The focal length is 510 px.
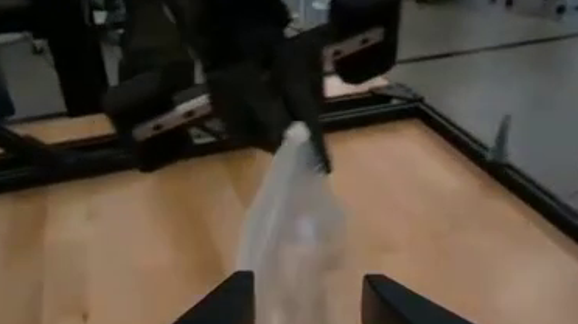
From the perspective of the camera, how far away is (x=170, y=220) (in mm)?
551

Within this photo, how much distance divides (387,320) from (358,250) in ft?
1.415

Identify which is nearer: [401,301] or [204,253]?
[401,301]

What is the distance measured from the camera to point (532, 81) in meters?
3.073

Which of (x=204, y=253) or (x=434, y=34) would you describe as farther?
(x=434, y=34)

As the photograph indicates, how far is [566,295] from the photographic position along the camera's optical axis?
0.458 meters

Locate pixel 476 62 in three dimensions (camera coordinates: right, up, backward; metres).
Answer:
(1.183, 0.624, -3.334)

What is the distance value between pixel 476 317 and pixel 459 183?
0.696 ft

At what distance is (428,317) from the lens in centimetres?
8.2

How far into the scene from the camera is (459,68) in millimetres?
3234

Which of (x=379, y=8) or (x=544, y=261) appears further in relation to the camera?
(x=544, y=261)

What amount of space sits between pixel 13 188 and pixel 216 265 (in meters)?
0.303

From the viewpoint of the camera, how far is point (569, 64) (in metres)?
3.275

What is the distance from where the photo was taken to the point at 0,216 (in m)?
0.560

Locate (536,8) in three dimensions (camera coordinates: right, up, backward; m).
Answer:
(2.008, 1.241, -4.321)

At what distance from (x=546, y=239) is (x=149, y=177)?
45.6cm

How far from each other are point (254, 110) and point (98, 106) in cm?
81.4

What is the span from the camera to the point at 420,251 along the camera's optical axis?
508 mm

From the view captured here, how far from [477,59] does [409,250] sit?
3164 millimetres

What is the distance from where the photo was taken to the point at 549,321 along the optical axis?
43.1 centimetres

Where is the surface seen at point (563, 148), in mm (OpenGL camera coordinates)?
(1243, 59, -2369)

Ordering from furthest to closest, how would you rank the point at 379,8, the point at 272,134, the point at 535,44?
the point at 535,44 → the point at 379,8 → the point at 272,134

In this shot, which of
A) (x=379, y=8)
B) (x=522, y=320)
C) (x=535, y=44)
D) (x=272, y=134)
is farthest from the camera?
(x=535, y=44)
